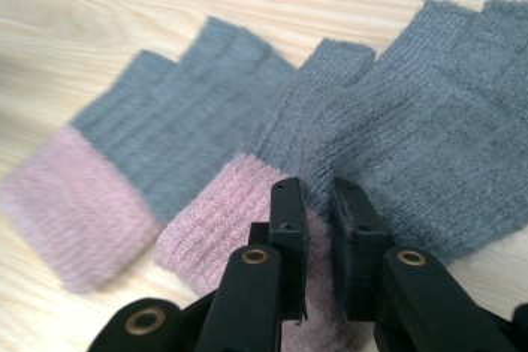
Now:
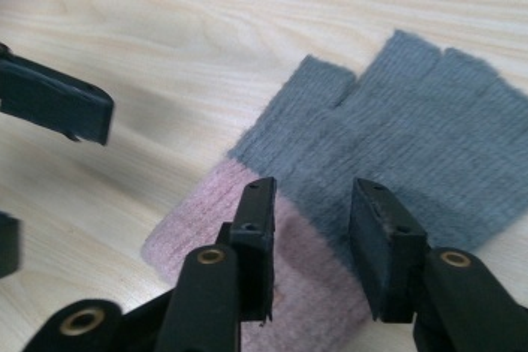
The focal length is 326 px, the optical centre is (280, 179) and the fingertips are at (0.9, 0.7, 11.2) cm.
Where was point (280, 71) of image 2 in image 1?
[128, 46]
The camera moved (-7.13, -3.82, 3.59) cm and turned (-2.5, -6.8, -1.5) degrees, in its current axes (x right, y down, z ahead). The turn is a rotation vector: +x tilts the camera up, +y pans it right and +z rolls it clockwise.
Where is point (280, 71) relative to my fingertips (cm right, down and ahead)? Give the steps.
Match in image 1: (128, 46)
Lens distortion: small
With the camera's turn undone = (128, 46) rotated by (2.5, 6.8, 1.5) degrees = (174, 32)
Disparity in x = 174 - 280 = -106 px
Pixels from centre = 174 - 280 = -106 px
Depth = (focal length * move right - pixels from centre * move ahead) / disparity = (326 * (-7.13) - (-106) * 3.59) / (-106) = (-2324.38 - (-380.54)) / (-106) = -1943.84 / (-106) = 18.3 cm
Right of the camera = (x - centre x) * depth / focal length = (280 - 280) * 18.3 / 326 = 0.0 cm
Down from the camera = (y - centre y) * depth / focal length = (71 - 179) * 18.3 / 326 = -6.1 cm
Offset = (right, down, depth) - fingertips = (0.0, -6.1, 18.3) - (0.9, 0.7, 11.2) = (-0.9, -6.8, 7.1) cm
Would closing now pinch that exact spot? no
